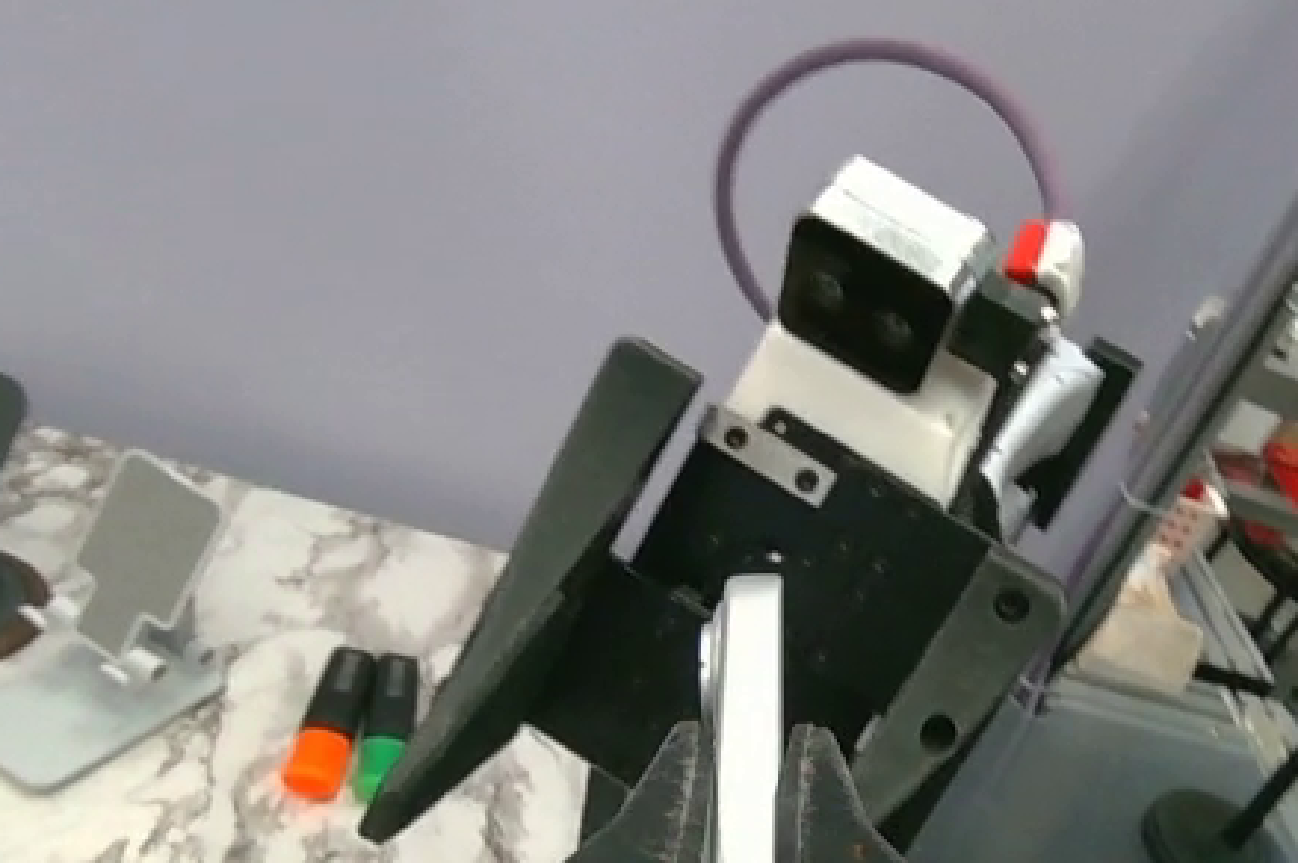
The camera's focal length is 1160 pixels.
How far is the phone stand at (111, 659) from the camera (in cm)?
52.5
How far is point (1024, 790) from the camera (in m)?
0.800
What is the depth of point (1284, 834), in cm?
87.2
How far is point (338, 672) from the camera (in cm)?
63.7
